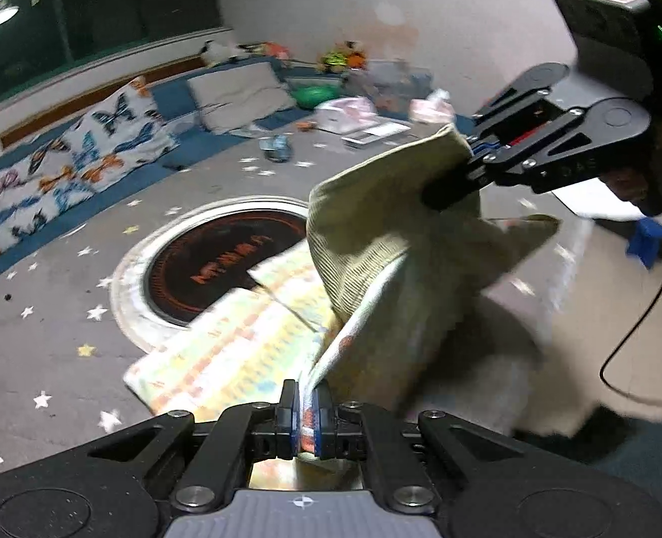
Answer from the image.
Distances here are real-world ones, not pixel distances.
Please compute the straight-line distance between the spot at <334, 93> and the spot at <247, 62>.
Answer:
0.66m.
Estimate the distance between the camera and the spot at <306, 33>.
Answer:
2.28m.
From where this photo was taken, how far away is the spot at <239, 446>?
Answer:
0.08m.
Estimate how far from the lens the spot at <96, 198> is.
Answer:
1.45m.
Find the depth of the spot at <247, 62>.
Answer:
2.19m.
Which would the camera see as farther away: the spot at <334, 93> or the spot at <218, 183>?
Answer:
The spot at <334, 93>.
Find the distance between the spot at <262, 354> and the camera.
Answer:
0.29m.
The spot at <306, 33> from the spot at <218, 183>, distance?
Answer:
2.27m.
